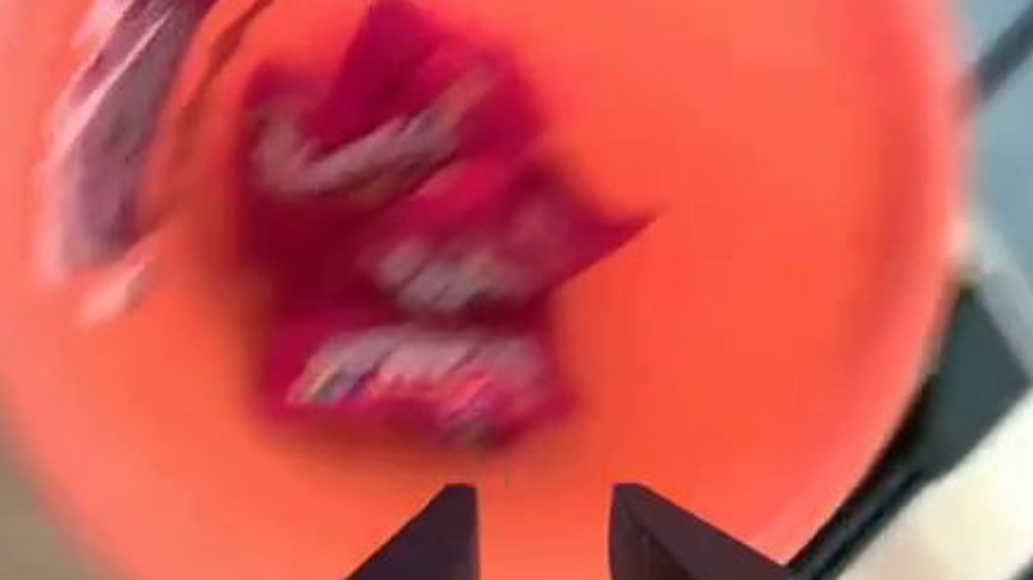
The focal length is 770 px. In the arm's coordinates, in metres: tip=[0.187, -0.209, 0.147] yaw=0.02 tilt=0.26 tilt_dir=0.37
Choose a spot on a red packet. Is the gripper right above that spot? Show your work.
Red packet: pixel (368, 370)
Where the gripper would land: (444, 371)
Error right in the image ≈ -0.018 m
Error up in the image ≈ 0.001 m
Image right, in the arm's axes = (cos(yaw), sin(yaw)) = (cos(0.02), sin(0.02)) = (1.000, 0.020)
Image up, in the arm's axes = (-sin(yaw), cos(yaw)) = (-0.020, 1.000)
Move = error right × image right + error up × image up = -0.018 × (1.000, 0.020) + 0.001 × (-0.020, 1.000) = (-0.018, 0.001) m
Goal = tip + move = (0.187, -0.209) + (-0.018, 0.001) = (0.169, -0.208) m
Length of the move = √((-0.018)² + 0.001²) = 0.018 m
Lined up (within 0.02 m)? 0.018 < 0.02, so yes
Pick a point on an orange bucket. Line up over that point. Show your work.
Orange bucket: pixel (742, 76)
Where the gripper would land: (444, 371)
Error right in the image ≈ 0.065 m
Error up in the image ≈ 0.068 m
Image right, in the arm's axes = (cos(yaw), sin(yaw)) = (cos(0.02), sin(0.02)) = (1.000, 0.020)
Image up, in the arm's axes = (-sin(yaw), cos(yaw)) = (-0.020, 1.000)
Move = error right × image right + error up × image up = 0.065 × (1.000, 0.020) + 0.068 × (-0.020, 1.000) = (0.064, 0.069) m
Goal = tip + move = (0.187, -0.209) + (0.064, 0.069) = (0.251, -0.140) m
Length of the move = √(0.064² + 0.069²) = 0.094 m
Lined up to begin with (within 0.02 m)? 0.094 ≥ 0.02, so no
